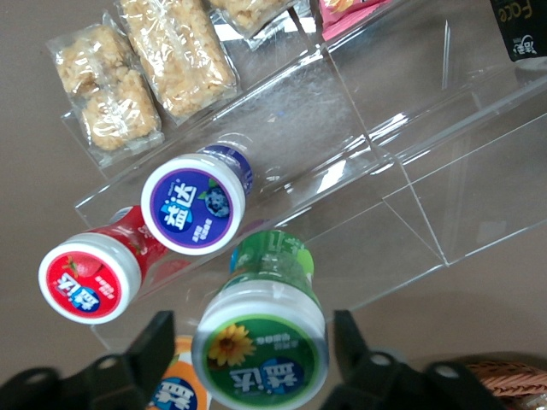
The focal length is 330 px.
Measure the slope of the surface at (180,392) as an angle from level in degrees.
85
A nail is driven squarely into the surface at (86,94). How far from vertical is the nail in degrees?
6
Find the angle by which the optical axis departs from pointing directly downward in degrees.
16
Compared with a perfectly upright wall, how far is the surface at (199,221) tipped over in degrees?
89
